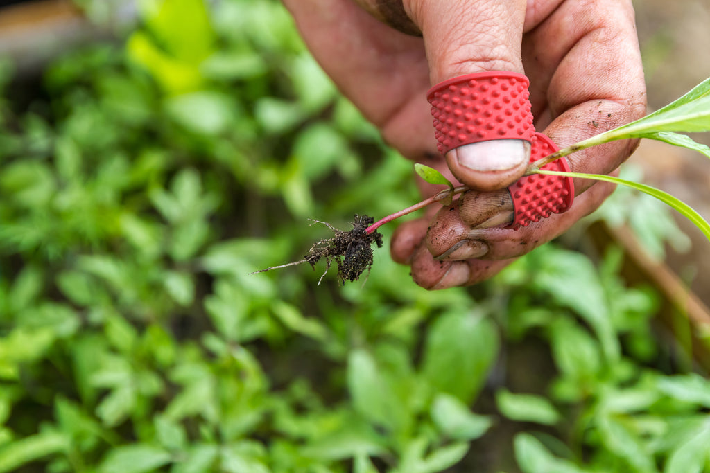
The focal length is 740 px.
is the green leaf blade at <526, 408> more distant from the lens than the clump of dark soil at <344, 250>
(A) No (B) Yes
B
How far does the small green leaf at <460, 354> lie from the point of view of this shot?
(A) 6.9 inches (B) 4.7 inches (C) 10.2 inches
C
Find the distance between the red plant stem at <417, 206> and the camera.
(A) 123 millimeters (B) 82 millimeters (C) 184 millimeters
C
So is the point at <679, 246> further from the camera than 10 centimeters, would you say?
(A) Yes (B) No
A
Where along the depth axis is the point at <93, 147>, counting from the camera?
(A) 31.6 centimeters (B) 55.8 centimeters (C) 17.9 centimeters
A
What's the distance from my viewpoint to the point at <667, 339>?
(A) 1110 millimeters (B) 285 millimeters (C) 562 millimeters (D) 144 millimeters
B
